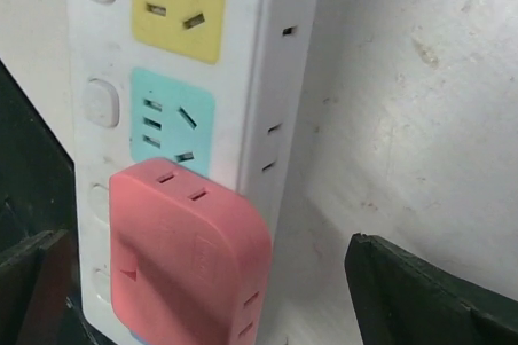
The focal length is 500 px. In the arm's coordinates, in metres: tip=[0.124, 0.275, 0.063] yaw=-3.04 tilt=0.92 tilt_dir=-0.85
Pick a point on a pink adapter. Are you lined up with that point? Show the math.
Pink adapter: at (189, 232)
Where the gripper would land, going straight down: (207, 241)
Gap right in the image ≈ -0.001 m
Gap up in the image ≈ 0.004 m
Image right, in the arm's axes = (cos(yaw), sin(yaw)) = (cos(-3.04), sin(-3.04)) = (-0.995, -0.101)
Image up, in the arm's axes = (-sin(yaw), cos(yaw)) = (0.101, -0.995)
Move = gap right × image right + gap up × image up = -0.001 × (-0.995, -0.101) + 0.004 × (0.101, -0.995) = (0.001, -0.004) m
New position = tip + move = (0.124, 0.275) + (0.001, -0.004) = (0.125, 0.271) m
Distance to move = √(0.001² + (-0.004)²) = 0.004 m
Lined up (within 0.02 m)? 0.004 < 0.02, so yes
